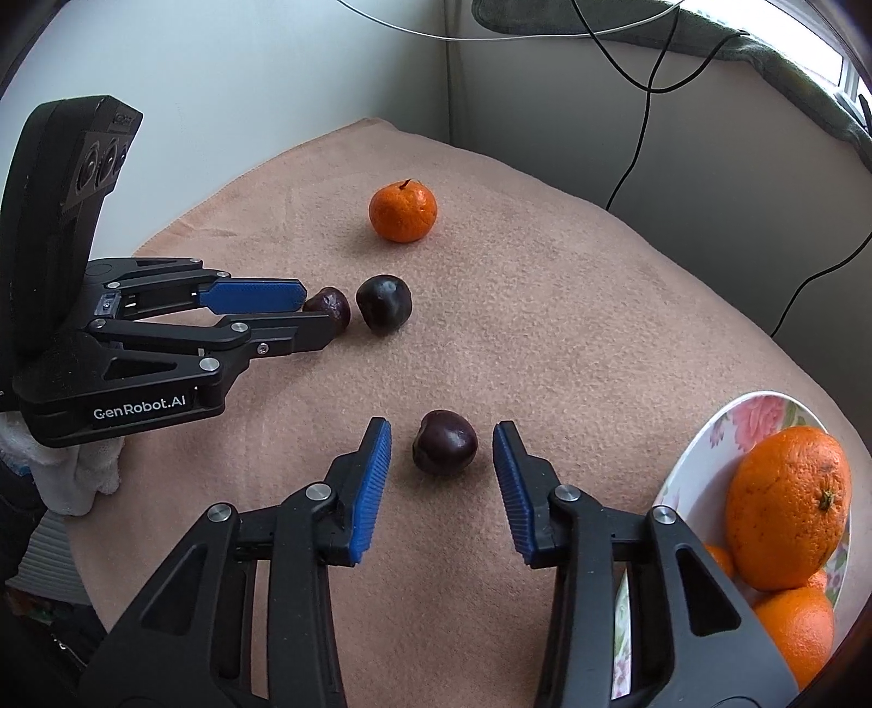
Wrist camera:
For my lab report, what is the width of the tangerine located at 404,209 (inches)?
Roughly 1.6 in.
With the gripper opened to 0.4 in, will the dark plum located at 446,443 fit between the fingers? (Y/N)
N
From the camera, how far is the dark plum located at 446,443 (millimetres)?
115 mm, roughly.
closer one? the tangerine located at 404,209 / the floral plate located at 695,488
The floral plate is nearer.
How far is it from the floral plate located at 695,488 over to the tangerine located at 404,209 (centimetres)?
Around 19.6 cm.
